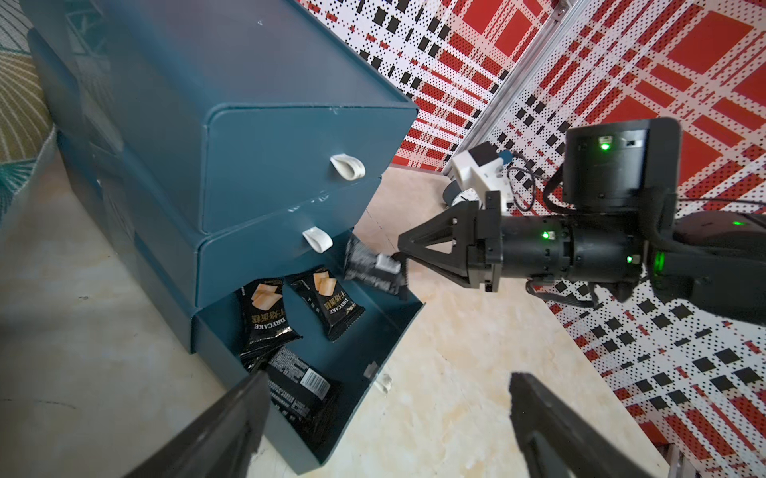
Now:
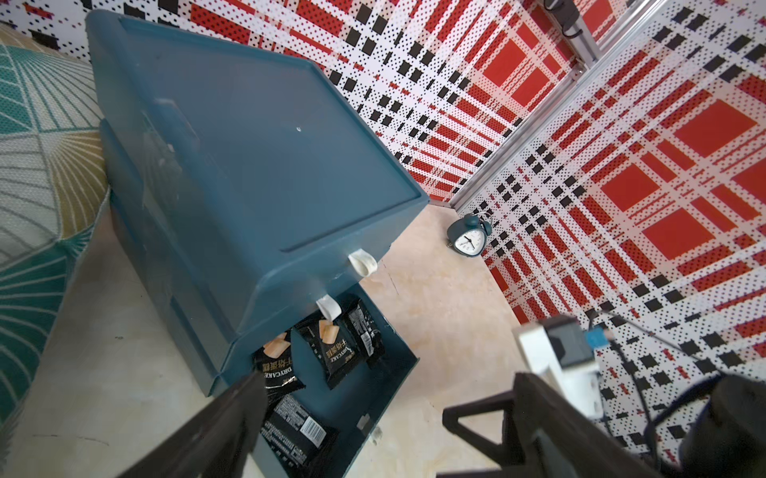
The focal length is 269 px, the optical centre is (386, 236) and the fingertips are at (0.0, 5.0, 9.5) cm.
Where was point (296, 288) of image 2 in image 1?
[269, 184]
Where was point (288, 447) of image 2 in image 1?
[287, 401]
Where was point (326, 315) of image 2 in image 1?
[317, 247]
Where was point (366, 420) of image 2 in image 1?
[373, 368]
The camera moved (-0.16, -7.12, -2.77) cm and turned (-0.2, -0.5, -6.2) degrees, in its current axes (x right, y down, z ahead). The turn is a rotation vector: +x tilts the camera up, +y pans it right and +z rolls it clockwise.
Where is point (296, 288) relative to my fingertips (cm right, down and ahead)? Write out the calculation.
Match in image 1: (269, 184)
Lens distortion: small
With the camera's turn undone = (269, 184) rotated by (0.2, 0.5, 6.2) degrees = (278, 171)
Disparity in y = 171 − 288 = -117 px
Pixels from centre = 171 − 236 = -65 px
Depth = (focal length × move down − pixels from centre × move ahead) / disparity = (269 × (-7.12) − (-65) × (-2.77)) / (-117) = (-1915.28 − 180.05) / (-117) = -2095.33 / (-117) = 17.9 cm
Right of the camera ≈ -6.0 cm
Down from the camera ≈ 3.3 cm
Offset = (right, down, depth) − fingertips = (-6.0, 3.3, 17.9) − (0.0, 5.0, 9.5) = (-6.0, -1.7, 8.4) cm
Between the fingers? no
